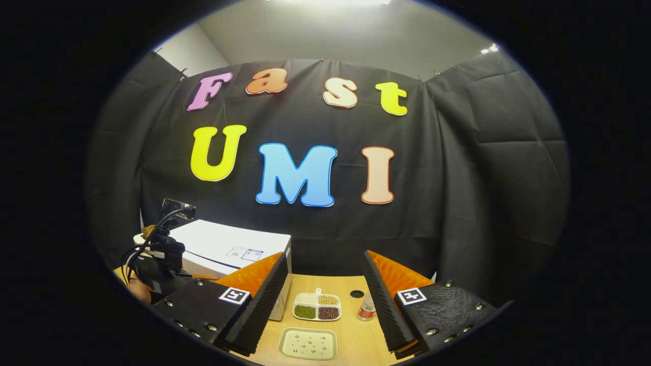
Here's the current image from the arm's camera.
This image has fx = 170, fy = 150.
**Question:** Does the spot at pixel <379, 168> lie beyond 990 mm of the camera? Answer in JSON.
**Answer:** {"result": false}

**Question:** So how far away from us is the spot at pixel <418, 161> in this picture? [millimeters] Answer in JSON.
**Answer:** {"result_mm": 703}

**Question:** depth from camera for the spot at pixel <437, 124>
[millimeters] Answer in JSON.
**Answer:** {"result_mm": 634}

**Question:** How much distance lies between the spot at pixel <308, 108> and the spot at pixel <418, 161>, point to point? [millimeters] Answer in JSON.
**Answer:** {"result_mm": 610}

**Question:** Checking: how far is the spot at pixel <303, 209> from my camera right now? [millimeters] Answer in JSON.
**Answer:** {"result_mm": 689}

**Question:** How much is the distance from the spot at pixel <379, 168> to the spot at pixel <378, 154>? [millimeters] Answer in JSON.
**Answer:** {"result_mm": 71}

